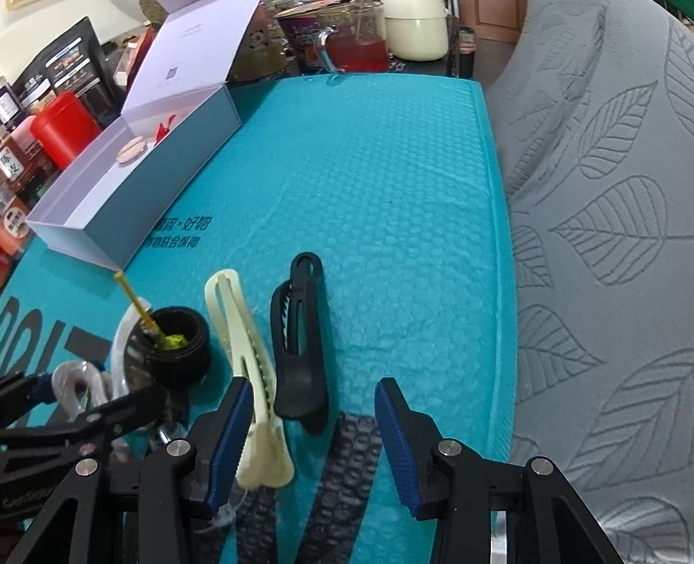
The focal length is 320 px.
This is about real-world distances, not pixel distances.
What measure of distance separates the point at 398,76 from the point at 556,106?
293mm

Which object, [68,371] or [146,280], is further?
[146,280]

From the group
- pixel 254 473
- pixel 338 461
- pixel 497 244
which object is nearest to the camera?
pixel 254 473

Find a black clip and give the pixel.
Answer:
[299, 345]

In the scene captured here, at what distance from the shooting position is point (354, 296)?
183mm

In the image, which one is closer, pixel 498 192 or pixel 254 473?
pixel 254 473

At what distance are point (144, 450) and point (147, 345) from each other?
0.066 meters

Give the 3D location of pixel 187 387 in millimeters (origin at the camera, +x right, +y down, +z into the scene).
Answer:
(-89, 59, 159)

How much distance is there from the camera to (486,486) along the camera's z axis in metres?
0.061

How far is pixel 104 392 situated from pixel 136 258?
0.145 meters

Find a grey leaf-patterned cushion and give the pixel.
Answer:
(636, 203)

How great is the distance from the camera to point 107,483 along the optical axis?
0.054m

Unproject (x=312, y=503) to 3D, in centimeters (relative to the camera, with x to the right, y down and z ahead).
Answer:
(-1.4, 10.2, 12.3)

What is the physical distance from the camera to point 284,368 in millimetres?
134

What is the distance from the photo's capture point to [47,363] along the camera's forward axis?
189 mm

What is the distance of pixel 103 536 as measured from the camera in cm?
3.9

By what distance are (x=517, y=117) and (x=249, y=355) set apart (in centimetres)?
62.4

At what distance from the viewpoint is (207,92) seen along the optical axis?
11.87 inches

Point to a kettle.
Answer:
[416,10]

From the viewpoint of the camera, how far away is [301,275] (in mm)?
171

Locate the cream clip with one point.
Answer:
[246,361]
